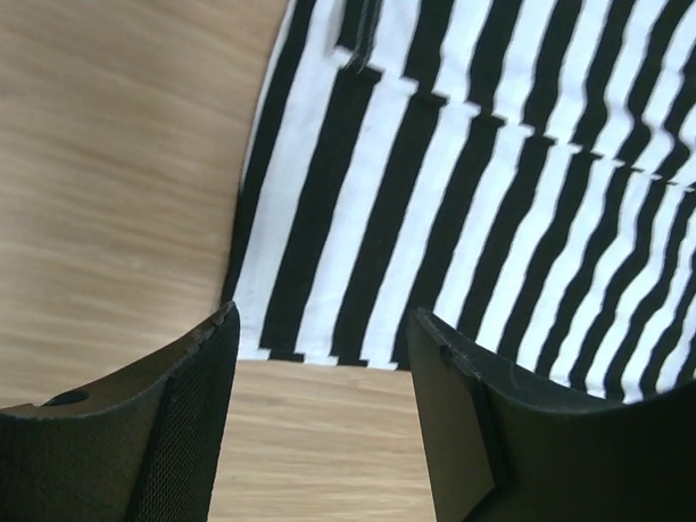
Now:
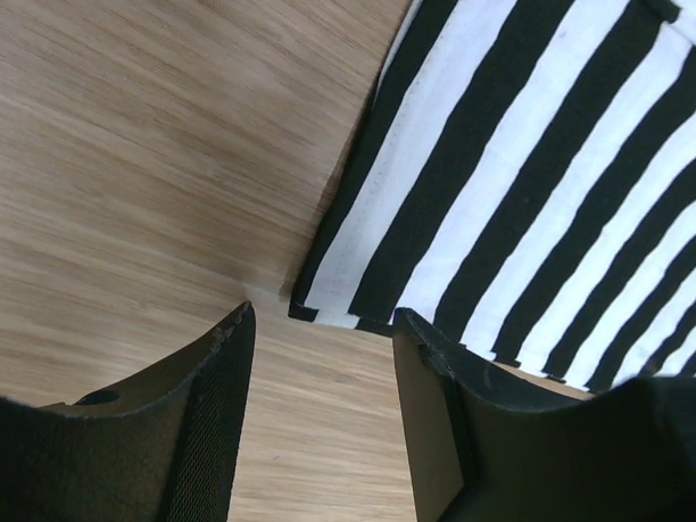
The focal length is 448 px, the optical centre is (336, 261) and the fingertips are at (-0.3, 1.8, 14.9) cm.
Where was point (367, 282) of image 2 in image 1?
[269, 323]
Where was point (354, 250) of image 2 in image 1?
[252, 301]
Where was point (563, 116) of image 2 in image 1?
[388, 180]
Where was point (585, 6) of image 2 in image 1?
[377, 109]
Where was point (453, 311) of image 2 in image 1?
[347, 335]
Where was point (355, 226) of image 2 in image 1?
[249, 284]
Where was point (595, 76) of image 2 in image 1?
[403, 150]
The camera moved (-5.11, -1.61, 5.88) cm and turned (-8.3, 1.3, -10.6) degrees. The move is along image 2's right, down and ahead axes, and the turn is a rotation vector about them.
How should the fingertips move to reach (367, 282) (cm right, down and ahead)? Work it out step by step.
Same point in image 1: (269, 323)
Lens distortion: small
Without the rotation = (269, 323) rotated by (8.3, -1.3, 10.6) degrees = (255, 244)
Disparity in x = 255 - 367 = -112 px
Pixels from centre = 255 - 336 = -81 px
Depth = (focal length * move right - pixels from centre * move ahead) / disparity = (448 * (-5.11) - (-81) * 5.88) / (-112) = (-2289.28 - (-476.28)) / (-112) = -1813 / (-112) = 16.2 cm
Right of the camera = (x - centre x) * depth / focal length = (367 - 336) * 16.2 / 448 = 1.1 cm
Down from the camera = (y - centre y) * depth / focal length = (282 - 261) * 16.2 / 448 = 0.8 cm
Offset = (right, down, depth) - fingertips = (1.1, 0.8, 16.2) - (-0.3, 1.8, 14.9) = (1.4, -1.0, 1.3) cm
Would the fingertips close on that exact spot? no
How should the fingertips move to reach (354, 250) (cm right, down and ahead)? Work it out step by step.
Same point in image 1: (252, 301)
Lens distortion: small
Without the rotation = (252, 301) rotated by (8.3, -1.3, 10.6) degrees = (242, 219)
Disparity in x = 242 - 354 = -112 px
Pixels from centre = 242 - 336 = -94 px
Depth = (focal length * move right - pixels from centre * move ahead) / disparity = (448 * (-5.11) - (-94) * 5.88) / (-112) = (-2289.28 - (-552.72)) / (-112) = -1736.56 / (-112) = 15.5 cm
Right of the camera = (x - centre x) * depth / focal length = (354 - 336) * 15.5 / 448 = 0.6 cm
Down from the camera = (y - centre y) * depth / focal length = (250 - 261) * 15.5 / 448 = -0.4 cm
Offset = (right, down, depth) - fingertips = (0.6, -0.4, 15.5) - (-0.3, 1.8, 14.9) = (0.9, -2.2, 0.6) cm
Would the fingertips close on that exact spot? no
